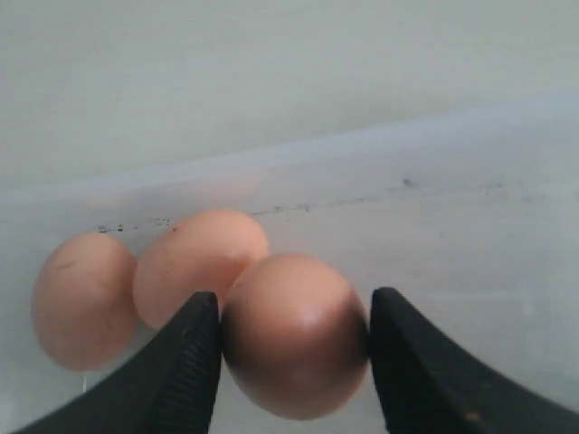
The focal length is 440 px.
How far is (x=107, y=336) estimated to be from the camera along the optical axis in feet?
0.592

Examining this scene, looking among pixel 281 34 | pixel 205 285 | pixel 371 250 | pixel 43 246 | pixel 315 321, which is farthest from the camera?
pixel 43 246

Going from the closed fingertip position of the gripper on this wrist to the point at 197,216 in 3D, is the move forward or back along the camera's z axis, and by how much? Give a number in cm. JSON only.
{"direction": "forward", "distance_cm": 4.9}

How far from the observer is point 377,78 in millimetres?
190

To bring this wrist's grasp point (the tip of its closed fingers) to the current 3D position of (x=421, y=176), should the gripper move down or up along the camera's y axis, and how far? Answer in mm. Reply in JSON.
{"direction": "up", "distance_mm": 43}

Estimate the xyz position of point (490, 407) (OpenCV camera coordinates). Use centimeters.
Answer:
(3.0, 3.0, 6.6)

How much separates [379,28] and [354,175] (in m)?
0.065

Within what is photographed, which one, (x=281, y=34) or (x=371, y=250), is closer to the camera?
(x=371, y=250)

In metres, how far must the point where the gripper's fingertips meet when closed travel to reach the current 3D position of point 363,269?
0.065

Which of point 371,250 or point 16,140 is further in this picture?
point 16,140

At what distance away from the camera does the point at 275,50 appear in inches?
8.32

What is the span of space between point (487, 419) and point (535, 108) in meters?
0.136

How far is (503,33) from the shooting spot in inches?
6.83

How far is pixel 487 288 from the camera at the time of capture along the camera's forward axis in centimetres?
16.1

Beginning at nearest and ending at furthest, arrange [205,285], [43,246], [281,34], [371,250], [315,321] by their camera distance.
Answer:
[315,321], [205,285], [371,250], [281,34], [43,246]

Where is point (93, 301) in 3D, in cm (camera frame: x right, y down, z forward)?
(-7.6, 4.0, 17.6)

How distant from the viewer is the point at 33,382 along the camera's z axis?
22.9 cm

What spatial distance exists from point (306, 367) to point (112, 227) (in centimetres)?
16.9

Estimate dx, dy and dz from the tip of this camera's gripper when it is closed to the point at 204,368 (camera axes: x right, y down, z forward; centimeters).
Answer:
(-2.0, 0.3, -2.1)

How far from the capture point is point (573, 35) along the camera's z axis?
0.164 meters

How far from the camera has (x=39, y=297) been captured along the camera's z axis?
17.9 cm

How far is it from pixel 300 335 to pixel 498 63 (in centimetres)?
13.6

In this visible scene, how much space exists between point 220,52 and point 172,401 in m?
0.181

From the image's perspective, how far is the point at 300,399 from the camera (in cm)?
10.4

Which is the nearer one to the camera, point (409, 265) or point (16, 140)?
point (409, 265)

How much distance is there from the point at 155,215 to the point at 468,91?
152 millimetres

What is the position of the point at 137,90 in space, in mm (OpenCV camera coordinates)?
(-80, -58, 239)
